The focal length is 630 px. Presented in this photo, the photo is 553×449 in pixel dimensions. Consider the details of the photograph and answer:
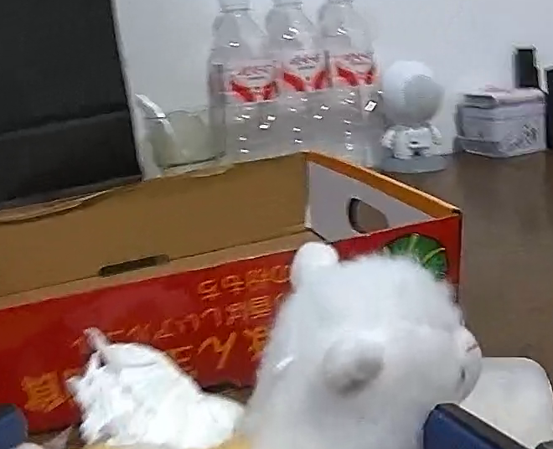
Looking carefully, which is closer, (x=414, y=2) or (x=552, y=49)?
(x=414, y=2)

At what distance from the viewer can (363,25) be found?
0.69m

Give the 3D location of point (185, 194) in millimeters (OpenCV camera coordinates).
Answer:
(-72, -24, 497)

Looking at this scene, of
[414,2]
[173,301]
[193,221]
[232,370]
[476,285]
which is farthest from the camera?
[414,2]

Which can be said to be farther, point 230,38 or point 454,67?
point 454,67

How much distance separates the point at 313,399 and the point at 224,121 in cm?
54.5

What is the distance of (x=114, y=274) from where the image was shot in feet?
1.61

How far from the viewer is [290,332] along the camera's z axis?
149mm

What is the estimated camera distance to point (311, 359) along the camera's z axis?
0.14 m

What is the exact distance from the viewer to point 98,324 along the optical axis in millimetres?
272

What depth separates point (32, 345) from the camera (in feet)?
0.87

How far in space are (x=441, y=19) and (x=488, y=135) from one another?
0.16 meters

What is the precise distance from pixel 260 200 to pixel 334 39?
26.1cm

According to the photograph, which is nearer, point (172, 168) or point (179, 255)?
point (179, 255)

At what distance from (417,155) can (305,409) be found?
636mm

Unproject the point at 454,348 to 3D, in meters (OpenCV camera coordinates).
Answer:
(0.044, 0.030, 0.149)

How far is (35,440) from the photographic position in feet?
0.90

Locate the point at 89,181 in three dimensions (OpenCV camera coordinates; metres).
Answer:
(-0.170, -0.040, 0.554)

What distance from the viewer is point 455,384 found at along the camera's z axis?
0.15 m

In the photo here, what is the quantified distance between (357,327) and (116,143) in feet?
1.49

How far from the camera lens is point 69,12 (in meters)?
0.52

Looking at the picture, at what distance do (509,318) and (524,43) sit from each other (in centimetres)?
60.9

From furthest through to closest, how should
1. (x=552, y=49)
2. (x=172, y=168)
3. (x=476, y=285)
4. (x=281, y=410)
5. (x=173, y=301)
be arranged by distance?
(x=552, y=49), (x=172, y=168), (x=476, y=285), (x=173, y=301), (x=281, y=410)
